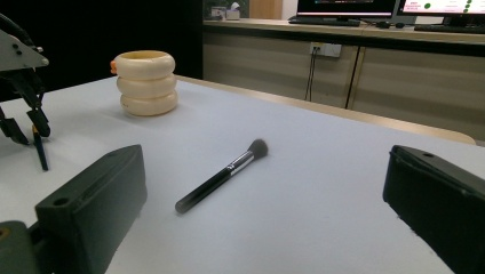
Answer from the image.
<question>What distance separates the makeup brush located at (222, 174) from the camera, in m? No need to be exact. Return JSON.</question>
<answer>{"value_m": 0.28}</answer>
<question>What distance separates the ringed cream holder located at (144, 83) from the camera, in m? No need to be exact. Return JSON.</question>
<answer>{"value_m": 0.41}</answer>
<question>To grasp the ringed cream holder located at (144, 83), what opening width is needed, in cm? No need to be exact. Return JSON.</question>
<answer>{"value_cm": 10}</answer>
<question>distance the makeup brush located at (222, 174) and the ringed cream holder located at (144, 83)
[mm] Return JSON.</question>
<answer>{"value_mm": 228}</answer>
